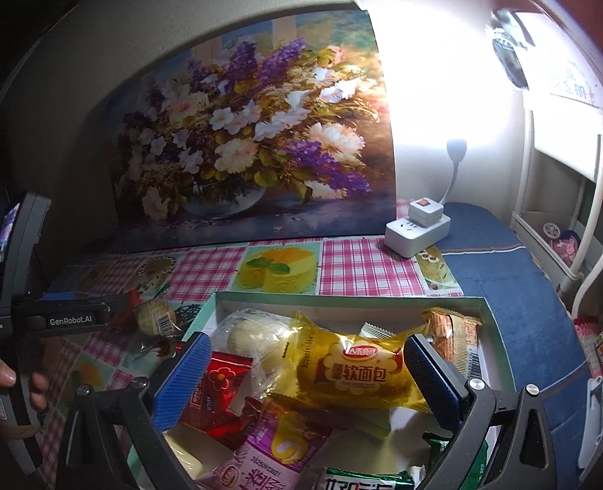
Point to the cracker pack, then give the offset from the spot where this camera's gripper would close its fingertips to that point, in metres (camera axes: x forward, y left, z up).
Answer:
(153, 320), offset (0.104, 0.187, -0.031)

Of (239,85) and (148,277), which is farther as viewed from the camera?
(148,277)

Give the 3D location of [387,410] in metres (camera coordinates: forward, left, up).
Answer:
(0.135, -0.058, -0.104)

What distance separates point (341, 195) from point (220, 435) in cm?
32.8

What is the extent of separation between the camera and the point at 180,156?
34.2 cm

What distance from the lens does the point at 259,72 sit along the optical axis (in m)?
0.267

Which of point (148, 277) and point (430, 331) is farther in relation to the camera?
point (148, 277)

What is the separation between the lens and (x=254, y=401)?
0.136m

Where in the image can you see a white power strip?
(417, 226)

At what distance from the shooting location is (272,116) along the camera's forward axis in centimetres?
29.8

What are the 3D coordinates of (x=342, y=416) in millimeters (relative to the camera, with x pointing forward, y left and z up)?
(136, -26, -106)

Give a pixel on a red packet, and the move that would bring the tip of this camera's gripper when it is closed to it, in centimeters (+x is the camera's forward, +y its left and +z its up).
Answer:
[217,392], offset (0.6, 6.2, -5.2)

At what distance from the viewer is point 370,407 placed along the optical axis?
0.390 feet

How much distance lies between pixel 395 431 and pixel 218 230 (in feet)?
1.273

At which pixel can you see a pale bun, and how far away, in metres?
(253,336), 0.178 metres

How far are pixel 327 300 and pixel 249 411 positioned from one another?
128mm

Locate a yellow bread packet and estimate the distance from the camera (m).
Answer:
(354, 371), 0.121 m

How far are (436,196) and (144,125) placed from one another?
24.71 inches

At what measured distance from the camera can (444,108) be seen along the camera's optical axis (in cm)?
30.7

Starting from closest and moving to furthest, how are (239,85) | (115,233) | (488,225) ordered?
(239,85) → (488,225) → (115,233)

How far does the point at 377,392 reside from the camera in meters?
0.115

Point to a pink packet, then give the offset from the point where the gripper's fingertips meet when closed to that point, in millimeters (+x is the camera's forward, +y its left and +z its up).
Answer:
[271, 460], offset (-27, 21, -81)

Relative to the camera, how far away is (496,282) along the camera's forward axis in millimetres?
228
